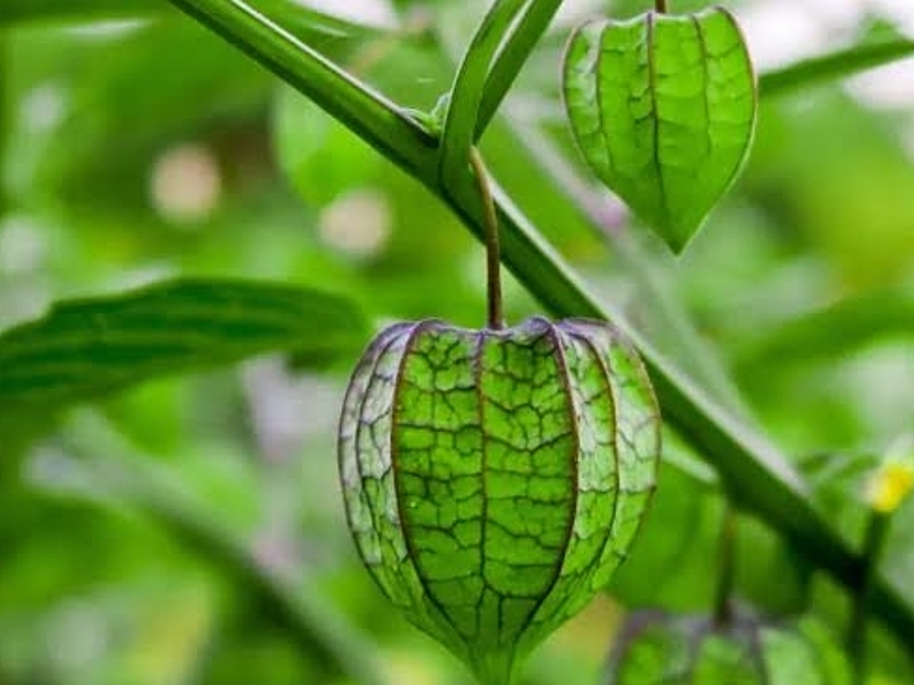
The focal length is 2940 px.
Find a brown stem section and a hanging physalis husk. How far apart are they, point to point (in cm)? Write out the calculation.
Brown stem section: at (490, 243), depth ≈ 24.8 cm
Hanging physalis husk: at (498, 475), depth ≈ 24.0 cm
Difference across the image ≈ 1.9 cm
Depth difference = 24.8 - 24.0 = 0.8 cm
Total distance = √(difference across the image² + depth difference²) = √(1.9² + 0.8²) = 2.1 cm
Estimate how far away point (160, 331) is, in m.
0.299
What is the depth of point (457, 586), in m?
0.242
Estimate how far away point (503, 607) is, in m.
0.243
